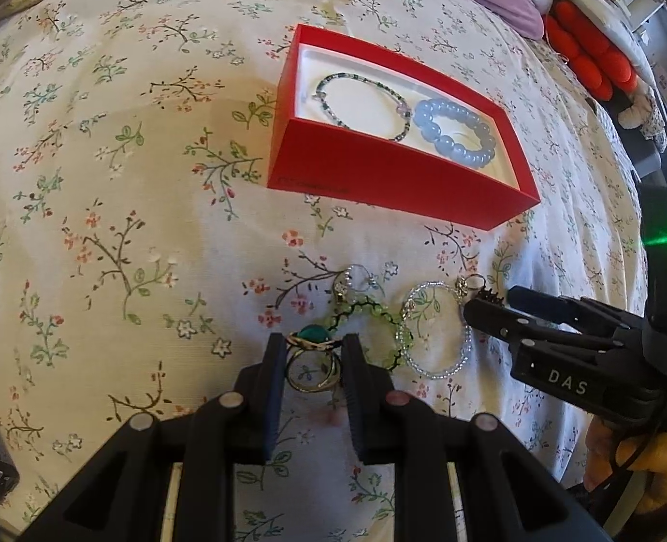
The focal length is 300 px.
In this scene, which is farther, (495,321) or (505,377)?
(505,377)

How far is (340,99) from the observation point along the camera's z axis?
15.1 centimetres

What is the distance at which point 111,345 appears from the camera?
11.3 cm

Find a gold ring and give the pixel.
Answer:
(312, 356)

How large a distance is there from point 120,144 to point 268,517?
0.23 meters

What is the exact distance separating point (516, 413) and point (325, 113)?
0.827 feet

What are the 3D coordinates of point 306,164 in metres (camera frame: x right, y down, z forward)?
(-0.013, -0.053, 0.141)

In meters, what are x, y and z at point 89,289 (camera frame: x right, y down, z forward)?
(-0.125, 0.010, 0.115)

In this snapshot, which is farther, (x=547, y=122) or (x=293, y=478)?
(x=547, y=122)

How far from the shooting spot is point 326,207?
0.17 meters

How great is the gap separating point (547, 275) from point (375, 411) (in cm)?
25.7

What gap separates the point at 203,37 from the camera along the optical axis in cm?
16.8

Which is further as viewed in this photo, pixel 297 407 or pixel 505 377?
pixel 505 377

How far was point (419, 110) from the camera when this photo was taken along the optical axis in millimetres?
170

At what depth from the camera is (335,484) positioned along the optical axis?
13.0 cm

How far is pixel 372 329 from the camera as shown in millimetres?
164

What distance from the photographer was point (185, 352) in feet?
0.41

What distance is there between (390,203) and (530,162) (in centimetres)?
23.8
